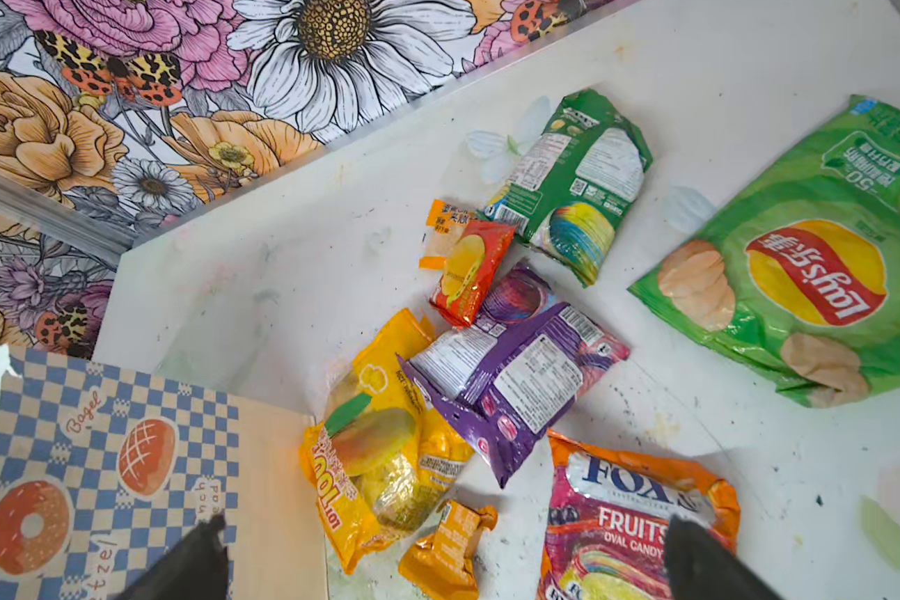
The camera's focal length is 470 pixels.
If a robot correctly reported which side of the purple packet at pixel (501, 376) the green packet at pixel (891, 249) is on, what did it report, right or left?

Right

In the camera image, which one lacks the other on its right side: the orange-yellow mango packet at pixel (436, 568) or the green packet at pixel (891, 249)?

The green packet

